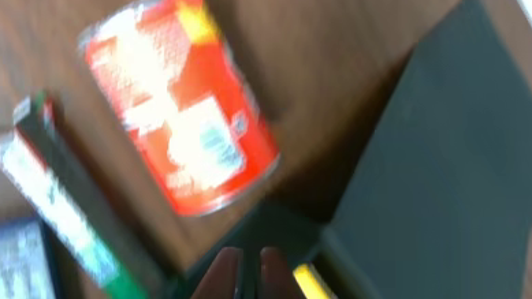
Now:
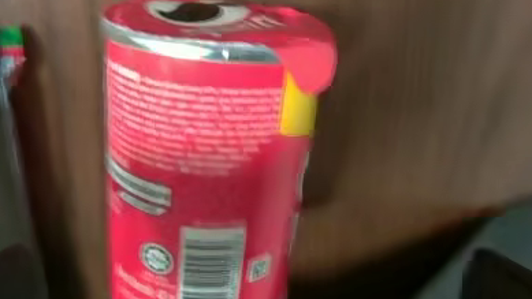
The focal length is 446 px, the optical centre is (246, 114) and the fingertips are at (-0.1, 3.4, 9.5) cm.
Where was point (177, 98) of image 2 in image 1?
[132, 53]
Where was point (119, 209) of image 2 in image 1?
[145, 144]
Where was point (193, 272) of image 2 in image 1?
[201, 140]
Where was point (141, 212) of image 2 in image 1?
[154, 129]
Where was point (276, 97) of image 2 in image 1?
[179, 19]
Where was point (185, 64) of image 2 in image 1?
[125, 32]
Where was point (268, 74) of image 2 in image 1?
[167, 7]
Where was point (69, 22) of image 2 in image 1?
[65, 78]
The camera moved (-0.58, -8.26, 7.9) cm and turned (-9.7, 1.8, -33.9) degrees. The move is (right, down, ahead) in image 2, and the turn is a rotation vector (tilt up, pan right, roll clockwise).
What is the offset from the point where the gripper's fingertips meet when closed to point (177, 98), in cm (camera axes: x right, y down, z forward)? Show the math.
Match in image 1: (132, 53)
Lens distortion: small
Corrected for the turn = (132, 53) rotated by (9.7, -1.8, 33.9) degrees = (191, -84)
Parallax in y = -84 - 98 = -182 px
Pixels from centre = -84 - 114 = -198 px
Depth = (focal length * move down - pixels from centre * move ahead) / parallax = (446 * (-8.26) - (-198) * 7.9) / (-182) = (-3683.96 - (-1564.2)) / (-182) = -2119.76 / (-182) = 11.6 cm
Right of the camera = (x - centre x) * depth / focal length = (177 - 246) * 11.6 / 446 = -1.8 cm
Down from the camera = (y - centre y) * depth / focal length = (98 - 114) * 11.6 / 446 = -0.4 cm
Offset = (right, down, depth) - fingertips = (-1.8, -0.4, 11.6) - (-0.1, 3.4, 9.5) = (-1.7, -3.8, 2.1) cm
Between the fingers? no
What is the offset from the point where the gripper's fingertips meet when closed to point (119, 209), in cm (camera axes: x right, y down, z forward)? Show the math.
Match in image 1: (145, 144)
Lens distortion: small
Corrected for the turn = (145, 144) rotated by (9.7, -1.8, 33.9) degrees = (152, 5)
Parallax in y = 5 - 209 = -204 px
Pixels from centre = 5 - 114 = -109 px
Depth = (focal length * move down - pixels from centre * move ahead) / parallax = (446 * (-8.26) - (-109) * 7.9) / (-204) = (-3683.96 - (-861.1)) / (-204) = -2822.86 / (-204) = 13.8 cm
Right of the camera = (x - centre x) * depth / focal length = (119 - 246) * 13.8 / 446 = -3.9 cm
Down from the camera = (y - centre y) * depth / focal length = (209 - 114) * 13.8 / 446 = 2.9 cm
Offset = (right, down, depth) - fingertips = (-3.9, 2.9, 13.8) - (-0.1, 3.4, 9.5) = (-3.8, -0.5, 4.3) cm
Between the fingers? no
